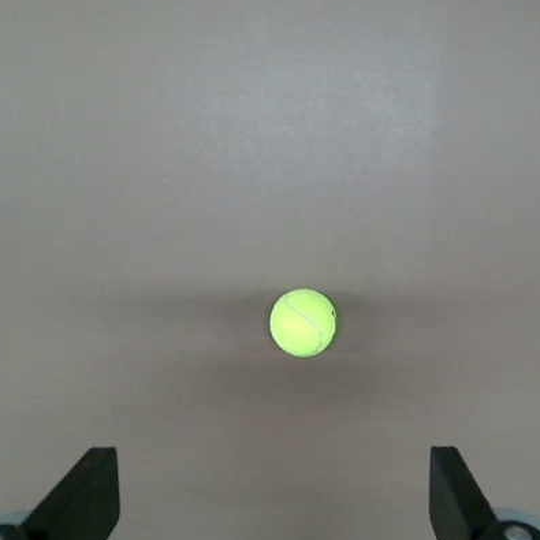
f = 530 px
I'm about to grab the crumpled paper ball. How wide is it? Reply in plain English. I don't see a crumpled paper ball.
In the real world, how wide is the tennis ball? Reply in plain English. That'd be about 6.1 cm.
